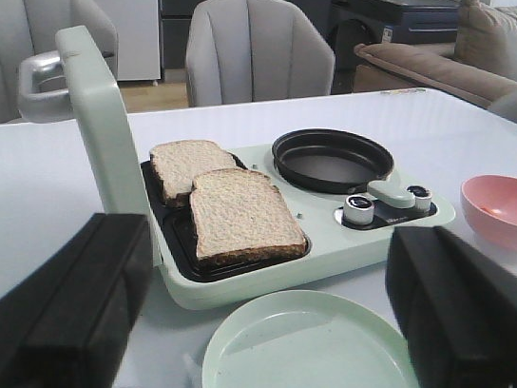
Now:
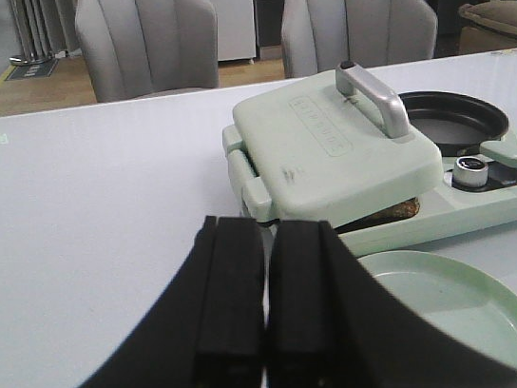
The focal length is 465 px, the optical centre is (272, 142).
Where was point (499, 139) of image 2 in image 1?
[384, 178]
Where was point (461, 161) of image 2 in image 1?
[350, 199]
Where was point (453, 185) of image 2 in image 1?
[343, 223]
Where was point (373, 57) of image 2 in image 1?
[276, 90]
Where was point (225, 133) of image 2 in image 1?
hidden
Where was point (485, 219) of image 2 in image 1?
[371, 256]
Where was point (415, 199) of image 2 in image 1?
[308, 238]
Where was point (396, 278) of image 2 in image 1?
[288, 318]
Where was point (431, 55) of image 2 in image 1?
[329, 90]
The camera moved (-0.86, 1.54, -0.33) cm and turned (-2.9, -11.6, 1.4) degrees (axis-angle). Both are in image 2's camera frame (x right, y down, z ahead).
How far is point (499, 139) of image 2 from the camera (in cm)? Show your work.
Same point in image 1: (384, 178)
Lens distortion: small
Without the rotation = (384, 178) rotated by (2.9, 11.6, -1.4) degrees = (490, 152)
Shift in y = 152 - 139 = 13 px
Pixels from centre = 152 - 142 = 10 px
Depth = (focal length · move down - pixels from centre · move ahead) / shift = (465 · 1.54 - 10 · (-0.33)) / 13 = (716.1 - (-3.3)) / 13 = 719.4 / 13 = 55.3 cm
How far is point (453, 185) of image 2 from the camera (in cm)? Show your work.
Same point in image 1: (343, 223)
Lens distortion: small
Without the rotation = (343, 223) rotated by (2.9, 11.6, -1.4) degrees = (445, 200)
Shift in y = 200 - 185 = 15 px
Pixels from centre = 200 - 142 = 58 px
Depth = (focal length · move down - pixels from centre · move ahead) / shift = (465 · 1.54 - 58 · (-0.33)) / 15 = (716.1 - (-19.14)) / 15 = 735.24 / 15 = 49.0 cm
